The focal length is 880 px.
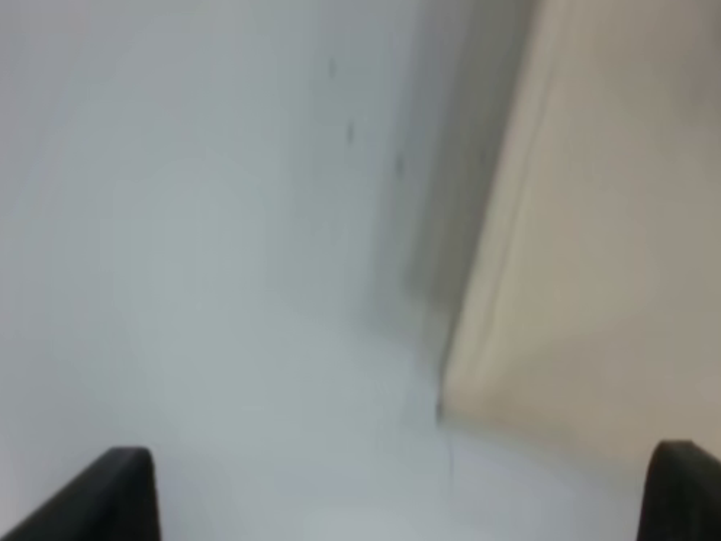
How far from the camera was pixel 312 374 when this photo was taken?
378 mm

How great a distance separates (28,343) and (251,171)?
0.12 m

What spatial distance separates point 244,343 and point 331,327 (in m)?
0.04

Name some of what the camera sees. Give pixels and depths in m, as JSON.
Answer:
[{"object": "bag", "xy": [628, 229], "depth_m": 0.358}]

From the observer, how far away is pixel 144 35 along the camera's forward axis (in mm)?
357

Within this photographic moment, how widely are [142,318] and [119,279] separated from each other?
0.02 metres

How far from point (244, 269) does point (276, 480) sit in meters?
0.10

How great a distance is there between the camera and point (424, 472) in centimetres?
38.4

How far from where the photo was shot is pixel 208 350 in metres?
0.38

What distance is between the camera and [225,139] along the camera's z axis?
363mm

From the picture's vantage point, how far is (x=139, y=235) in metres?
0.37

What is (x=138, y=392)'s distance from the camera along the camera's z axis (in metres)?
0.38

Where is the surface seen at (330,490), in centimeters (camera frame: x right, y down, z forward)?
(-1.3, 9.7, 38.5)

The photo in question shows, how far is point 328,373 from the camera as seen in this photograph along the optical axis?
1.239 feet

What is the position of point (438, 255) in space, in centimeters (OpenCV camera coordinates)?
(3.3, -0.6, 36.9)
